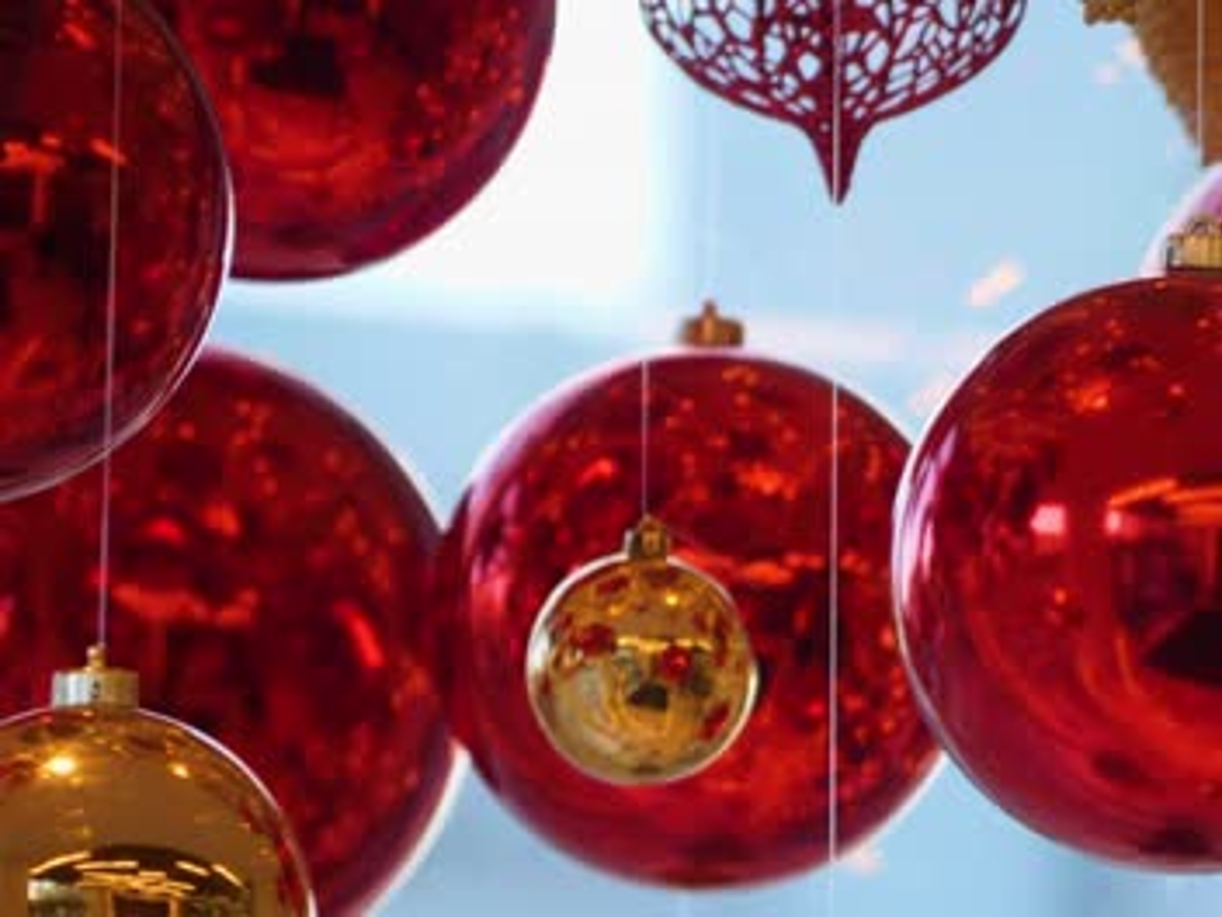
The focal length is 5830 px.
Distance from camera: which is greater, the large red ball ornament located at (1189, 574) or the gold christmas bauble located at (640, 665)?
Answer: the gold christmas bauble
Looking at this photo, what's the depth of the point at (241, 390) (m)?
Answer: 2.23 m
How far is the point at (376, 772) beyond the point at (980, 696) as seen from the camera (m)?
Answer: 0.40 m
